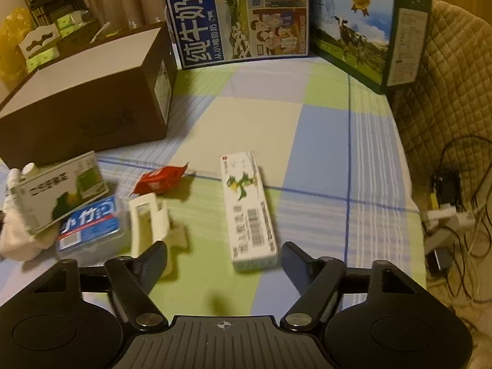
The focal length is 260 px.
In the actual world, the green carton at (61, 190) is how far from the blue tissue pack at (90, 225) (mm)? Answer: 55 mm
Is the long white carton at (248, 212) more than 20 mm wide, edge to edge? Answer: yes
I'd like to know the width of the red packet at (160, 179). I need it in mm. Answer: 27 mm
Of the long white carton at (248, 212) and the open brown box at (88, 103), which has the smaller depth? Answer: the long white carton
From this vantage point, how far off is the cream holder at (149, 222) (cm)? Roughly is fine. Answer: 24 cm
